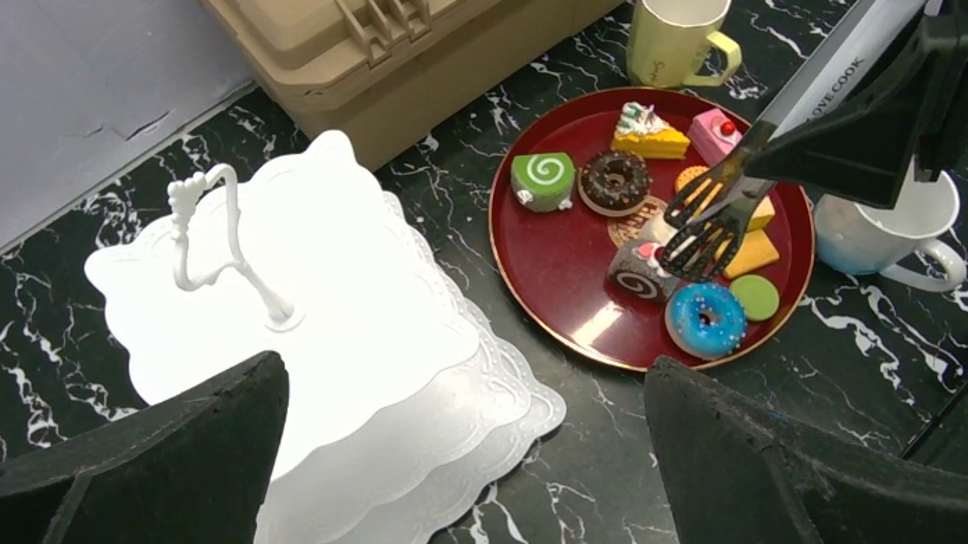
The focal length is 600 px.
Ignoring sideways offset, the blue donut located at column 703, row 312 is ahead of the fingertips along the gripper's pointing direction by 242 mm.
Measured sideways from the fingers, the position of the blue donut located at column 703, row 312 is 205 mm right.
